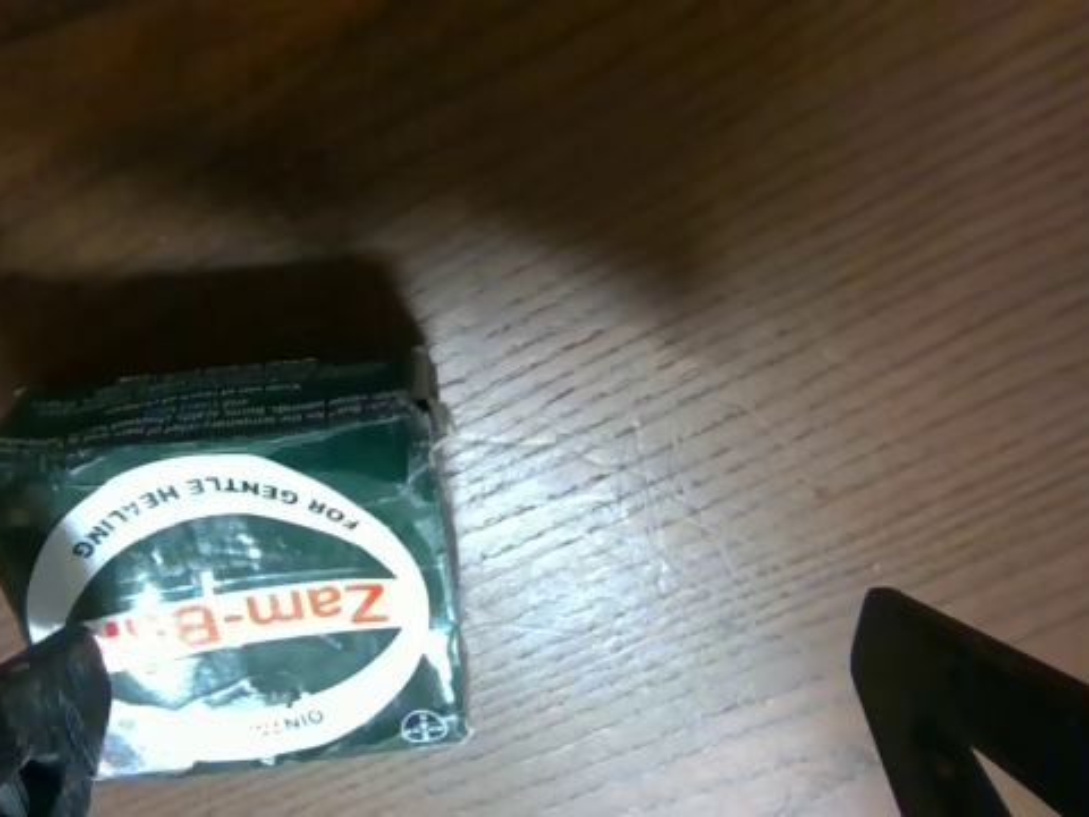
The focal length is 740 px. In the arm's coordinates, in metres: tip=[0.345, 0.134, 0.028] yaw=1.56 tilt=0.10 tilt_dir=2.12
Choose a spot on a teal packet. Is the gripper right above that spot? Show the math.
Teal packet: pixel (205, 507)
Going straight down, the gripper lands at: (449, 607)
Offset right in the picture ~ -0.033 m
Offset up in the picture ~ 0.018 m
Picture right, in the arm's axes = (cos(yaw), sin(yaw)) = (cos(1.56), sin(1.56)) = (0.011, 1.000)
Picture up, in the arm's axes = (-sin(yaw), cos(yaw)) = (-1.000, 0.011)
Move = offset right * picture right + offset up * picture up = -0.033 * (0.011, 1.000) + 0.018 * (-1.000, 0.011) = (-0.018, -0.033) m
Goal = tip + move = (0.345, 0.134) + (-0.018, -0.033) = (0.327, 0.101) m
Length of the move = sqrt((-0.018)**2 + (-0.033)**2) = 0.038 m
Lined up (within 0.02 m)? 0.038 >= 0.02, so no
